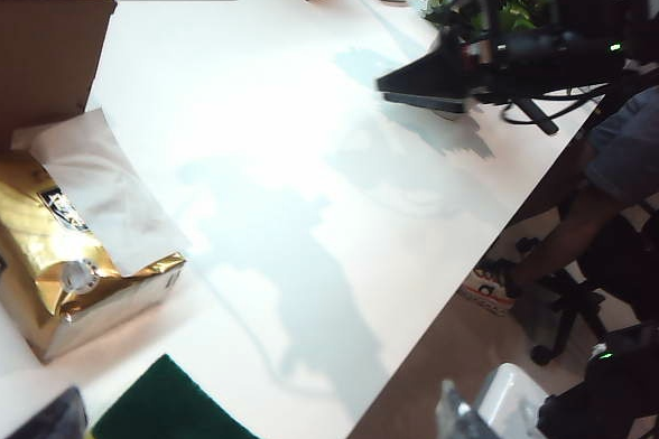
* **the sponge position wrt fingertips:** Left by 8.3 cm / down by 19.7 cm / forward by 14.7 cm
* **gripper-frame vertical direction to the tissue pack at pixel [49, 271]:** Down
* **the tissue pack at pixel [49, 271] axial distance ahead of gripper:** 18.8 cm
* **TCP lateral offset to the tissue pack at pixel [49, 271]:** Left by 15.2 cm
